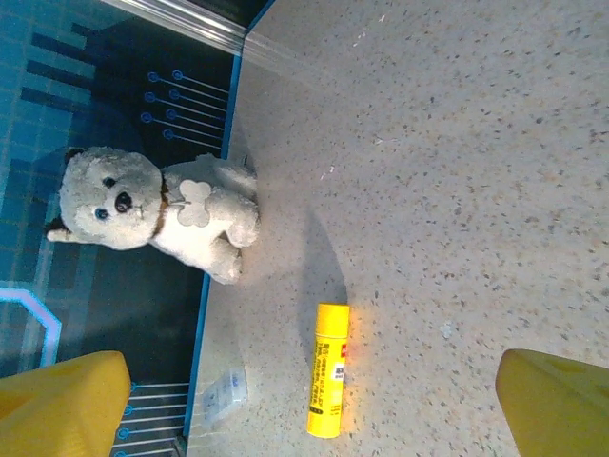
[request] If you measured straight from the toy bear located at 153,210 to the spot at 374,438 with a ruler, what would you get? Use a full sentence.
[reply] The distance separating the toy bear located at 153,210 and the spot at 374,438 is roughly 11.9 in.
[request] Which one's nearer, the toy bear located at 153,210 or the spot at 374,438? Use a full sentence.
[reply] Between the spot at 374,438 and the toy bear located at 153,210, the nearer to the camera turns out to be the spot at 374,438.
[request] The spot at 197,125 vs the spot at 542,48, which is nearer the lens? Use a full sentence.
[reply] Of the two, the spot at 197,125 and the spot at 542,48, the one nearest the camera is the spot at 542,48.
[request] I need to know which of the spot at 399,194 and the spot at 145,98 is farther from the camera. Use a full sentence.
[reply] Comparing how far the spot at 399,194 and the spot at 145,98 are from the camera, the farther is the spot at 145,98.
[request] Estimate how far the spot at 197,125 lies from the spot at 145,98 in the physical scene. Use a full sentence.
[reply] The spot at 145,98 and the spot at 197,125 are 3.8 in apart.
[request] depth of the spot at 133,382
Use a full sentence.
[reply] The camera is separated from the spot at 133,382 by 23.9 in.
[request] Give me the range from the camera to the spot at 86,98. Use a full sentence.
[reply] Seen from the camera, the spot at 86,98 lies at a depth of 23.0 in.
[request] distance the spot at 542,48 and the spot at 399,194
Use a full sentence.
[reply] The Euclidean distance from the spot at 542,48 to the spot at 399,194 measures 4.6 in.
